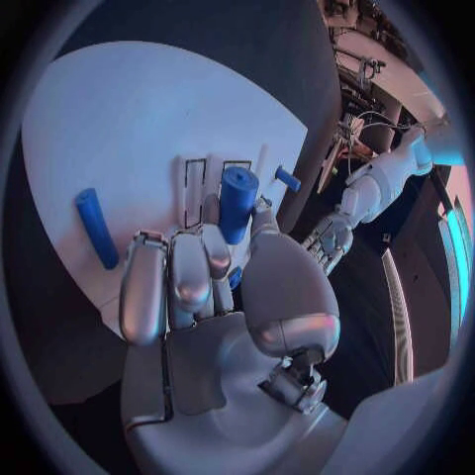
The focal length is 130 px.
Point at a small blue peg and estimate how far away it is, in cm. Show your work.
Pixel: (287, 179)
Edges: (276, 171), (299, 188)
Size in pixels = √((299 − 276)² + (188 − 171)²) = 29 px
Physical size ≈ 4.5 cm
Depth = focal length × physical size ÷ size in pixels = 130 × 4.5 ÷ 29 = 20.2 cm
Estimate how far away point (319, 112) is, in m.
0.237
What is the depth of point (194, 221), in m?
0.132
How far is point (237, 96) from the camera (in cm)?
10.0
